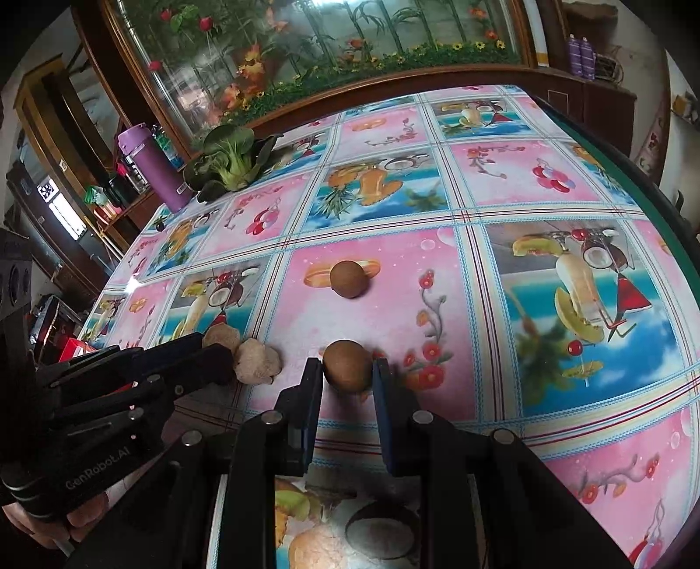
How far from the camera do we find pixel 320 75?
910mm

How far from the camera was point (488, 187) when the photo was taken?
0.618ft

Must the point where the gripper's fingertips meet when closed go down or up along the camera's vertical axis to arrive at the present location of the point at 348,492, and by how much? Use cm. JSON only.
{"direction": "down", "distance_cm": 5.1}

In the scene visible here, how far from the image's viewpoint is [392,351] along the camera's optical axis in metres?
0.135

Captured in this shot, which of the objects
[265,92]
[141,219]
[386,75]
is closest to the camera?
[386,75]

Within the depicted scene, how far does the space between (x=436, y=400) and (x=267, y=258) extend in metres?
0.175

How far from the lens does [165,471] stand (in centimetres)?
4.9

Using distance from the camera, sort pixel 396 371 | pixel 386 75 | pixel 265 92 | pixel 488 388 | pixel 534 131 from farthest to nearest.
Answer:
pixel 265 92 → pixel 386 75 → pixel 534 131 → pixel 396 371 → pixel 488 388

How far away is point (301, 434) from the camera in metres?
0.073

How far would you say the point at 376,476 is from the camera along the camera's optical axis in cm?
9.9

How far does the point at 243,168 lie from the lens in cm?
34.1

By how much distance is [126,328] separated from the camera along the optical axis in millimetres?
256

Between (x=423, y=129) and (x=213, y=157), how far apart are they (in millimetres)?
295

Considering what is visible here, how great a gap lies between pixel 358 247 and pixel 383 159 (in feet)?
0.478

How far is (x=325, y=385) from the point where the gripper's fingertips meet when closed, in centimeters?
1.7

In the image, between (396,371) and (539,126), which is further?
(539,126)

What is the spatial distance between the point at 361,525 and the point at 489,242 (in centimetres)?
17.4

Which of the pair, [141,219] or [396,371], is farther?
[141,219]

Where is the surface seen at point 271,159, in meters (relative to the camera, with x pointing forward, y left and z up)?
(0.407, 0.128, 0.233)

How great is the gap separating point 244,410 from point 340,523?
8.4 cm

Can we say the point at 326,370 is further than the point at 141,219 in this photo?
No

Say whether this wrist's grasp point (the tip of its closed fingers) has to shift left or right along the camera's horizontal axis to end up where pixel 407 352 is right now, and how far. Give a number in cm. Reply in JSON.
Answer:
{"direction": "right", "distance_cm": 2.9}

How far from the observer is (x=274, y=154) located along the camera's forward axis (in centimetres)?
41.5

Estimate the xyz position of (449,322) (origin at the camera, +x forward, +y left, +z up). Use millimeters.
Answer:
(134, -54, -14)

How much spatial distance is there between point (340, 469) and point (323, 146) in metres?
0.398

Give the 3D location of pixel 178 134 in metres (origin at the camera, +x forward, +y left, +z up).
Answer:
(1.061, 0.920, 0.883)

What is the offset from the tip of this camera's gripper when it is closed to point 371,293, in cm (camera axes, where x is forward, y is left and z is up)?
(3.4, -1.4, 3.8)
